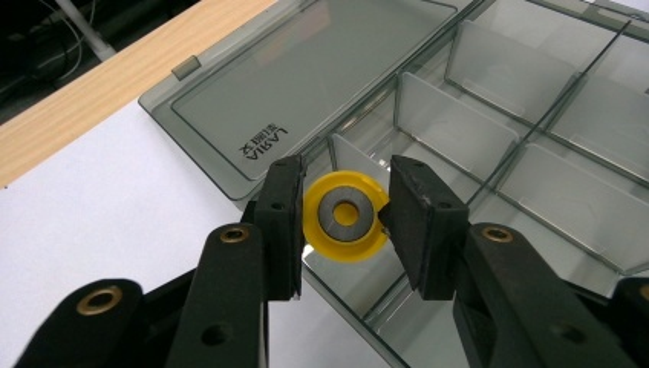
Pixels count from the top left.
The scene depth at the yellow disc is 9 cm.
The distance between the lens and the grey metal core is 10 cm.
